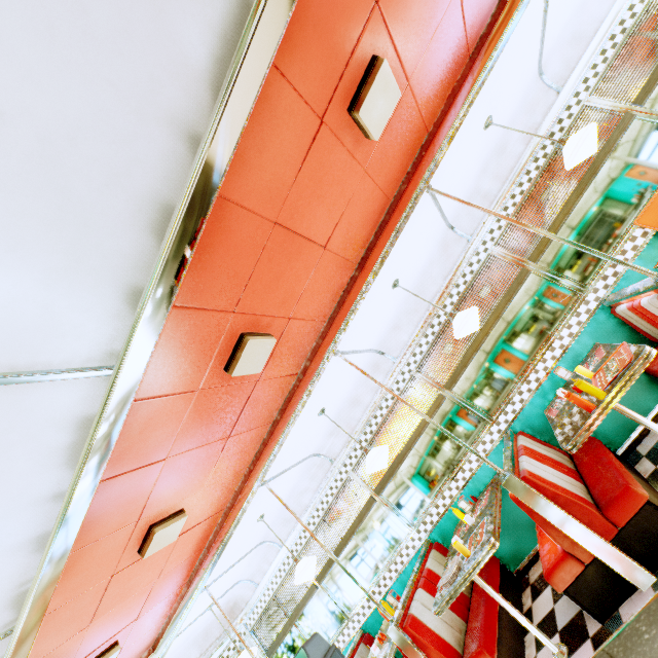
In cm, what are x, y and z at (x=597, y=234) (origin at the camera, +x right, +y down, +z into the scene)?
(324, -113, 396)

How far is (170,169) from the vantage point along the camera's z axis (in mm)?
1365

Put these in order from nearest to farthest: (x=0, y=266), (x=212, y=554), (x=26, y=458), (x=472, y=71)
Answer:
(x=0, y=266), (x=26, y=458), (x=472, y=71), (x=212, y=554)

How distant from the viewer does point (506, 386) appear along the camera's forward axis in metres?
4.38

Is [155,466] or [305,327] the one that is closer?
[155,466]

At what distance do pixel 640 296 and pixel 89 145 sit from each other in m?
4.12

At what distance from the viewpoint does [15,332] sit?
125 cm

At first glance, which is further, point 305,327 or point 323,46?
point 305,327

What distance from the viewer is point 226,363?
2527 mm

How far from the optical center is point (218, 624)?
5945mm

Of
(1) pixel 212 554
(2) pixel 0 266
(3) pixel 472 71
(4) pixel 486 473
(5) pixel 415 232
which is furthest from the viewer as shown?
(4) pixel 486 473

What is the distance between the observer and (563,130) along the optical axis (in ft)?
13.5

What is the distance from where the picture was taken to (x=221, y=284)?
2070 millimetres

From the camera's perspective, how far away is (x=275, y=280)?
2.45 m

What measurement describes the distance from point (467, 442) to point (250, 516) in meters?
3.20

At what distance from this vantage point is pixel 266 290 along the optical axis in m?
2.44

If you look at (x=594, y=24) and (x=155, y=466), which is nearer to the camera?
(x=155, y=466)

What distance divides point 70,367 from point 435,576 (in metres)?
4.57

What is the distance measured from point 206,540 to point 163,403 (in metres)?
2.88

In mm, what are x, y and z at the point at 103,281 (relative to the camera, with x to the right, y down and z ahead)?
(-959, -203, 1398)

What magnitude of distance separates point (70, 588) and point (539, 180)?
20.7 ft

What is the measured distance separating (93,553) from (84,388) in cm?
181

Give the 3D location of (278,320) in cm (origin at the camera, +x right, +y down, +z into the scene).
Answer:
(-43, -7, 276)
